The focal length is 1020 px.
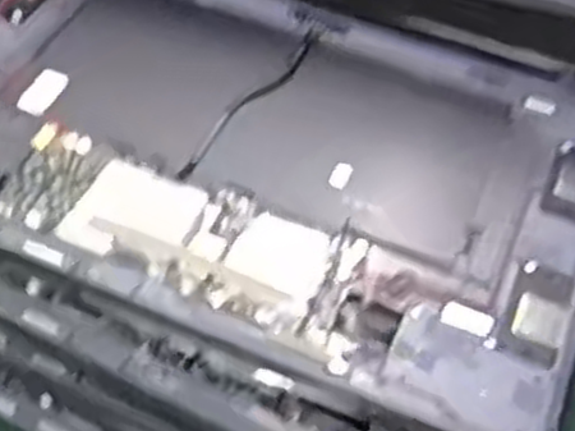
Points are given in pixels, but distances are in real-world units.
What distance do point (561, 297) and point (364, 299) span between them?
2.57 inches

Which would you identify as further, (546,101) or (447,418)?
(546,101)

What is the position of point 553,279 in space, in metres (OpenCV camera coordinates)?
(0.089, 0.021, 0.347)

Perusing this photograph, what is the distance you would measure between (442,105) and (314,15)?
0.217 ft

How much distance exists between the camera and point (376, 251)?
0.34m

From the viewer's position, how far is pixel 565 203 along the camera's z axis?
0.37 m

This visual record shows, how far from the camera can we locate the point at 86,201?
1.135 ft

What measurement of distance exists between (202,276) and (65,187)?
6.0 centimetres

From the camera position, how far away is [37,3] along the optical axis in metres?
0.41

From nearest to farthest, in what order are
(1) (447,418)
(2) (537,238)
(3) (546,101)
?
(1) (447,418) < (2) (537,238) < (3) (546,101)

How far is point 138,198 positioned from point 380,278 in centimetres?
8.7

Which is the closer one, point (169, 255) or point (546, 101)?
point (169, 255)

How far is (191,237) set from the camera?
0.34 meters

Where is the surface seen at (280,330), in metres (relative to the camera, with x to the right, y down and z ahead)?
(-0.002, 0.036, 0.320)

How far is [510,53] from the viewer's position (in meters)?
0.42

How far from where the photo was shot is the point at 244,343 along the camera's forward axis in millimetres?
316

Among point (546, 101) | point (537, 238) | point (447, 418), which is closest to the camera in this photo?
point (447, 418)

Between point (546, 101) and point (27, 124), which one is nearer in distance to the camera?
point (27, 124)

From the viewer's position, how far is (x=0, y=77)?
38.1 centimetres

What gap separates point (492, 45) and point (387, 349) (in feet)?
0.54

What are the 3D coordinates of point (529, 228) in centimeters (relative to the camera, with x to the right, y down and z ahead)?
(8.5, 0.4, 36.2)

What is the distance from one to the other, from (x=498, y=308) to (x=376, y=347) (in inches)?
1.83

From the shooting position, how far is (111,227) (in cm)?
34.1
